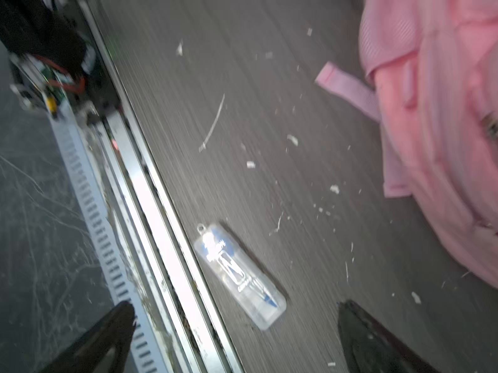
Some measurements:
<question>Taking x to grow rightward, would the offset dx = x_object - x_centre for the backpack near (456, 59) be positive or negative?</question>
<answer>positive</answer>
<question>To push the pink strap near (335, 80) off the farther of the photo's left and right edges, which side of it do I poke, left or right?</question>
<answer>right</answer>
